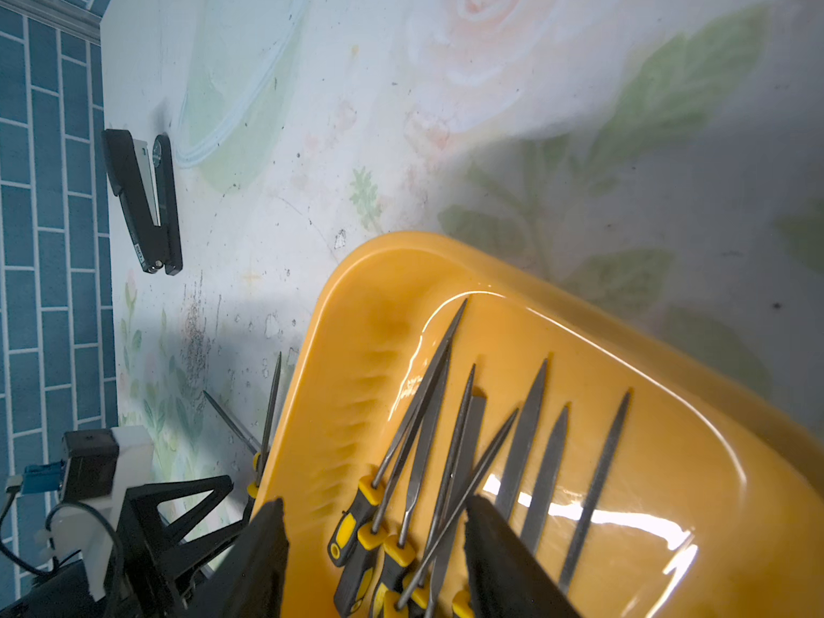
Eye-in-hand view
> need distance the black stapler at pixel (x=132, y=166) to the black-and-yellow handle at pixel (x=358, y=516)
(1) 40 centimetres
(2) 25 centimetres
1
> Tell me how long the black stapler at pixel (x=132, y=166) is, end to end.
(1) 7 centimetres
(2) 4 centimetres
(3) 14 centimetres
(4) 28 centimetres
3
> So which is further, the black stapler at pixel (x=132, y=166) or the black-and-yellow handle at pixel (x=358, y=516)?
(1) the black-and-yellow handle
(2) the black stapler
2
